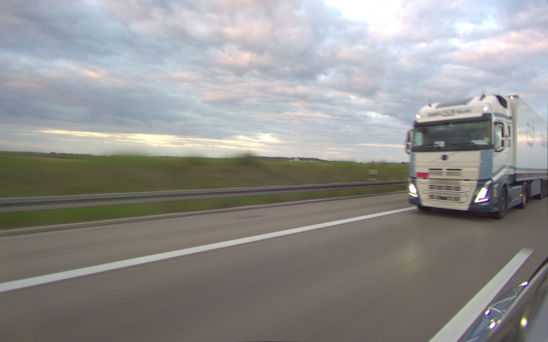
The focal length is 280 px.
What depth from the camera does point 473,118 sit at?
8534 mm

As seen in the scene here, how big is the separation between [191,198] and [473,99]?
9.33 metres

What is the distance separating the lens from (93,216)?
7.33 meters

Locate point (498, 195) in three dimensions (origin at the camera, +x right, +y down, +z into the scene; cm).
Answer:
(664, 79, 825)

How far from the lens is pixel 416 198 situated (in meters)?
9.71

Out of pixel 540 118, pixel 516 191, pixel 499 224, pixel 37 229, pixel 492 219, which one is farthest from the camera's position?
pixel 540 118

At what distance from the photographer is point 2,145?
29.2ft

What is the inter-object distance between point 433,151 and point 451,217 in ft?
6.78

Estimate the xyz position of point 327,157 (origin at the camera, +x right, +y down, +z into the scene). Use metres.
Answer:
(3.57, -0.61, 17.78)

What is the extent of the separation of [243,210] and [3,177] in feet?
22.9

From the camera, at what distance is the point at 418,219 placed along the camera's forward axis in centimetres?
839

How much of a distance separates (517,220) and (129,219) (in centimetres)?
1113

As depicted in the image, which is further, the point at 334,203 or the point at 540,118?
the point at 540,118

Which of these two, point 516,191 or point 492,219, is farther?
point 516,191

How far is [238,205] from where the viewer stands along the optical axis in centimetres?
1015

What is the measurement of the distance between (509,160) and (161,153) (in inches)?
495

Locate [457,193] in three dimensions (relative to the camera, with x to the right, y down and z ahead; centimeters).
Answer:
(578, 77, 875)

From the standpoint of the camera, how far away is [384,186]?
56.8 ft

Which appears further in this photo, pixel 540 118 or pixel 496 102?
pixel 540 118

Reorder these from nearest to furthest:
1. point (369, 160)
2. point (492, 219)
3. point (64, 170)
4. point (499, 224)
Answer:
1. point (499, 224)
2. point (492, 219)
3. point (64, 170)
4. point (369, 160)

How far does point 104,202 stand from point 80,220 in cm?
69

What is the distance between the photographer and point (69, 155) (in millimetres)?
10335

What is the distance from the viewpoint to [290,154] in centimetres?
1619
